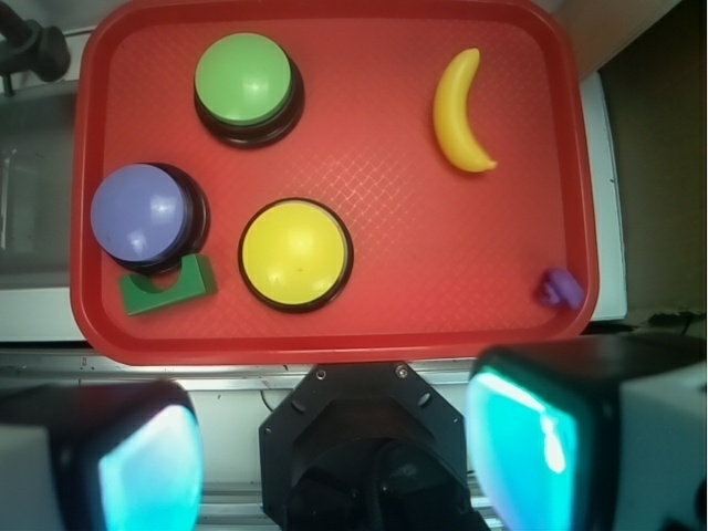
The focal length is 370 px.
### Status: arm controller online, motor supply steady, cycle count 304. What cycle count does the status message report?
304 cycles.

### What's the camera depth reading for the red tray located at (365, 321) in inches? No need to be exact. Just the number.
11

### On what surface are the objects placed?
A red plastic tray.

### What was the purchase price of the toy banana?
The photo cannot tell.

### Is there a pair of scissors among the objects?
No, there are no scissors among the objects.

